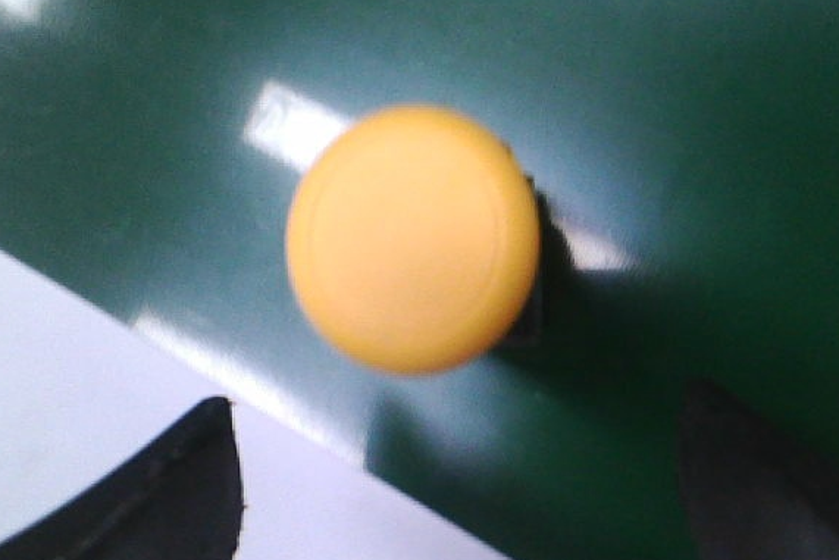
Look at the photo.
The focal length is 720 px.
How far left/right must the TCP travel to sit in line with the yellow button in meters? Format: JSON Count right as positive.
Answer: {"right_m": -0.008}
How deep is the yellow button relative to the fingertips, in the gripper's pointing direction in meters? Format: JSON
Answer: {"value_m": 0.009}
